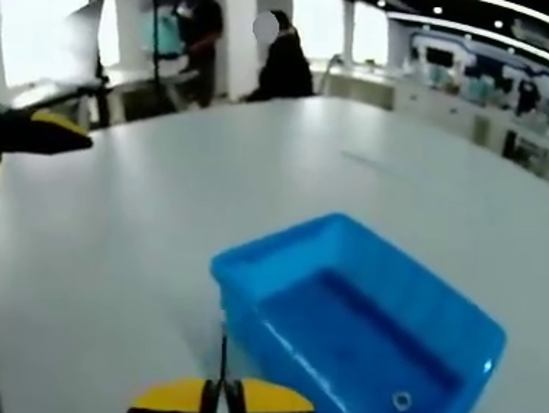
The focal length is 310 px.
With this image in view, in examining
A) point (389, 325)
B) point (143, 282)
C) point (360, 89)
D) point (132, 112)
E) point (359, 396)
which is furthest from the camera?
point (360, 89)

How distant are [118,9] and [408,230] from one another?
4.314 metres

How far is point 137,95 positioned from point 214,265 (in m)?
2.586

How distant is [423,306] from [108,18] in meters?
4.372

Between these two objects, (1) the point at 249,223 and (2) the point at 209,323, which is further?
(1) the point at 249,223

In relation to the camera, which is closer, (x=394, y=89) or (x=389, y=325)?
(x=389, y=325)

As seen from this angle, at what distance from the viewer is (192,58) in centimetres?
215.6

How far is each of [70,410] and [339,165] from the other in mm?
486

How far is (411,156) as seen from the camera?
609 mm

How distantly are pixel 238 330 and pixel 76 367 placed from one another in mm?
116

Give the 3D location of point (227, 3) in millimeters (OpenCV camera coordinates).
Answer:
(-533, -2916, 3682)

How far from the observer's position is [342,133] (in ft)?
2.282

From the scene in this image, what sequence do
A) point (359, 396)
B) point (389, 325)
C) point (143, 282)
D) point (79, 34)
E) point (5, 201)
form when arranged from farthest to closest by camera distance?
point (79, 34) > point (5, 201) > point (143, 282) > point (389, 325) > point (359, 396)

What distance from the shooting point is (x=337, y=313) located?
22.2 centimetres

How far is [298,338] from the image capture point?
199 mm

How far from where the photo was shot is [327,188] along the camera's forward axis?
425 millimetres

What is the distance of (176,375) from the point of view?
0.539ft

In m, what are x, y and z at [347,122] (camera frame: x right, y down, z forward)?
(0.204, -0.226, 0.802)

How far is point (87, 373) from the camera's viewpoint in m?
0.151

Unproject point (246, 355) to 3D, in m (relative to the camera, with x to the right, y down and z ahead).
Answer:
(-0.016, 0.098, 0.186)

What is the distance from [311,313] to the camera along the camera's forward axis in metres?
0.221

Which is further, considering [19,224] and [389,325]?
[19,224]

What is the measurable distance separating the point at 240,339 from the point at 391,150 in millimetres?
553
